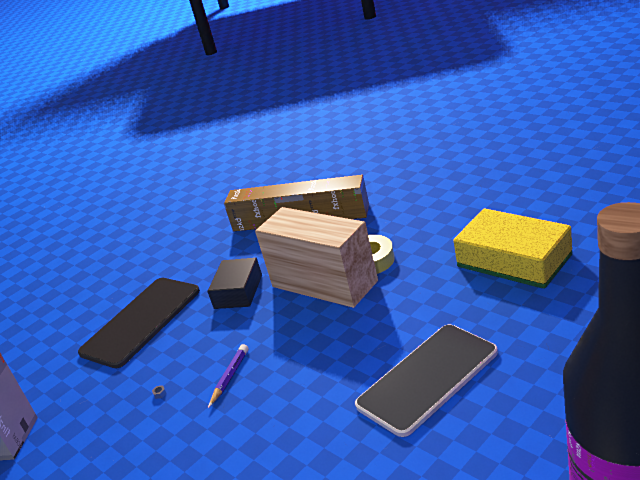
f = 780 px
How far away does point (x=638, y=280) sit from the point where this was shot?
41.4 centimetres

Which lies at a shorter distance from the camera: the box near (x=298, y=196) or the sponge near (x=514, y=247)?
The sponge

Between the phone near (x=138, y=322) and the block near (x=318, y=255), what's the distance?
24.6 centimetres

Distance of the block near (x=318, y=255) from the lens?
87.5 centimetres

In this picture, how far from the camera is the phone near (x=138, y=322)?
94.7 centimetres

